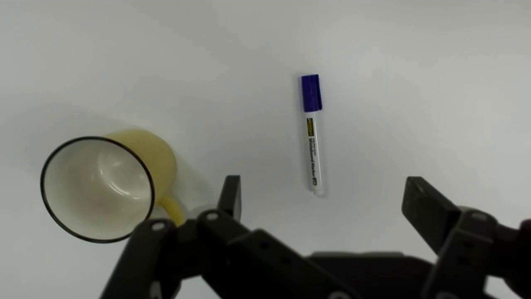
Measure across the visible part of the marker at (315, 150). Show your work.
True span ≈ 12.9 cm
Endpoints: (310, 74), (318, 194)
Apparent span = √((318 - 310)² + (194 - 74)²) = 120 px
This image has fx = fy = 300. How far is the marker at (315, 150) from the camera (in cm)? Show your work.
Depth = focal length × true span / apparent span = 300 × 12.9 / 120 = 32.2 cm
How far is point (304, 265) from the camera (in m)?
0.083
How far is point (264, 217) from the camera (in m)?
0.358
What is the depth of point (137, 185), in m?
0.345
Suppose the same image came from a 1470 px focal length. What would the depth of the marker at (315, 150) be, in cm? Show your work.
Depth = focal length × true span / apparent span = 1470 × 12.9 / 120 = 158.0 cm
